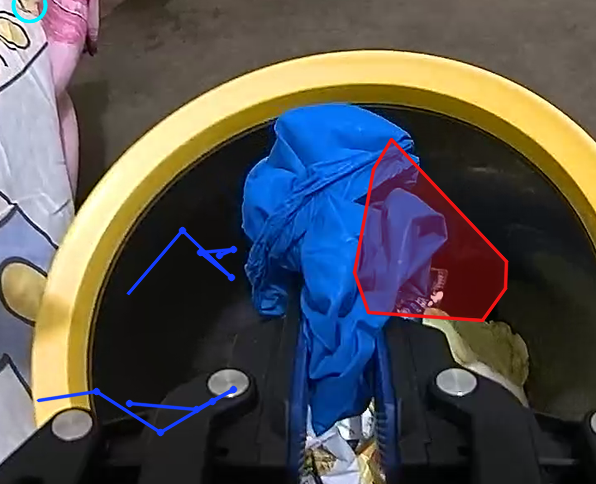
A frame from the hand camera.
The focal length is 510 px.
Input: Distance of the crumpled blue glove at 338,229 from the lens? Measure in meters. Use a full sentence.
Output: The distance from the camera to the crumpled blue glove at 338,229 is 0.105 m.
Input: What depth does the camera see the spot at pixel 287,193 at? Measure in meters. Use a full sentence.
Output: The spot at pixel 287,193 lies at roughly 0.118 m from the camera.
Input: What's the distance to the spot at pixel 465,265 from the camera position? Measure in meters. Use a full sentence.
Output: The distance between the lens and the spot at pixel 465,265 is 0.328 m.
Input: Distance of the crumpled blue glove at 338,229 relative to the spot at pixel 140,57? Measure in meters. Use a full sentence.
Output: The real-world distance between the spot at pixel 140,57 and the crumpled blue glove at 338,229 is approximately 1.181 m.
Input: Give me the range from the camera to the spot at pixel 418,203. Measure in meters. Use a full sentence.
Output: From the viewpoint of this photo, the spot at pixel 418,203 is 0.111 m away.
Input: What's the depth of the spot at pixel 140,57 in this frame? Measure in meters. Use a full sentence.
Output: From the viewpoint of this photo, the spot at pixel 140,57 is 1.131 m away.
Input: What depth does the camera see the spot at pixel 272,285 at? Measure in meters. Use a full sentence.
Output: The spot at pixel 272,285 is at a depth of 0.119 m.
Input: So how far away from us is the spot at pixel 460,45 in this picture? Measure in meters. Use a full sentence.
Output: The spot at pixel 460,45 is at a depth of 0.882 m.
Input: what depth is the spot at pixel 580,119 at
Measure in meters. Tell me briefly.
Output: The depth of the spot at pixel 580,119 is 0.735 m.
